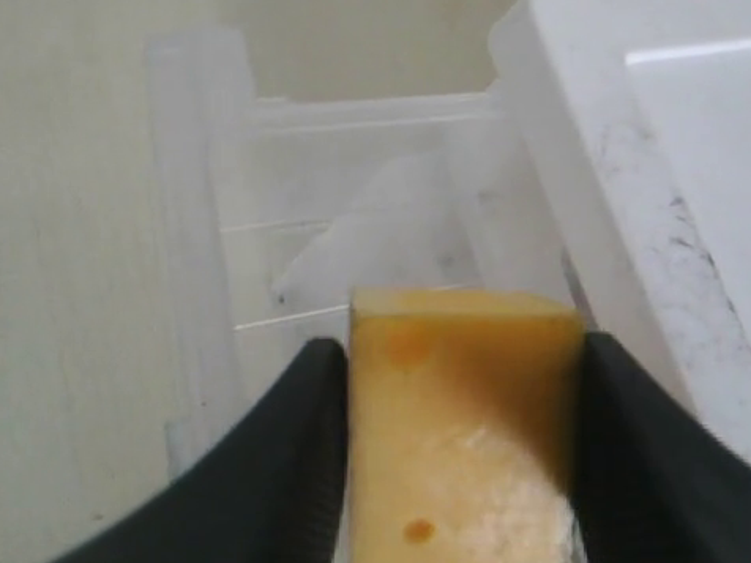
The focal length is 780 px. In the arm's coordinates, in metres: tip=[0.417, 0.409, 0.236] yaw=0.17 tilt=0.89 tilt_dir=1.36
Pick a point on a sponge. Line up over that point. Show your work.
Sponge: pixel (459, 454)
Where the gripper would land: (456, 389)
Offset right in the image: about -0.004 m
Offset up in the image: about -0.011 m
Image right, in the arm's axes = (cos(yaw), sin(yaw)) = (cos(0.17), sin(0.17)) = (0.986, 0.169)
Image up, in the arm's axes = (-sin(yaw), cos(yaw)) = (-0.169, 0.986)
Move = offset right * image right + offset up * image up = -0.004 * (0.986, 0.169) + (-0.011) * (-0.169, 0.986) = (-0.002, -0.012) m
New position = tip + move = (0.417, 0.409) + (-0.002, -0.012) = (0.415, 0.397) m
Length of the move = sqrt((-0.002)^2 + (-0.012)^2) = 0.012 m
Lined up before moving (within 0.02 m)? 0.012 < 0.02, so yes
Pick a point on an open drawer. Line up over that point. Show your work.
Open drawer: pixel (354, 218)
Where the gripper would land: (456, 389)
Offset right in the image: about 0.053 m (measured parallel to the ground, though from here the point appears left of the landing spot)
Offset up in the image: about 0.128 m
Image right, in the arm's axes = (cos(yaw), sin(yaw)) = (cos(0.17), sin(0.17)) = (0.986, 0.169)
Image up, in the arm's axes = (-sin(yaw), cos(yaw)) = (-0.169, 0.986)
Move = offset right * image right + offset up * image up = 0.053 * (0.986, 0.169) + 0.128 * (-0.169, 0.986) = (0.031, 0.135) m
New position = tip + move = (0.417, 0.409) + (0.031, 0.135) = (0.448, 0.544) m
Length of the move = sqrt(0.031^2 + 0.135^2) = 0.139 m
Lined up before moving (within 0.02 m)? 0.139 >= 0.02, so no
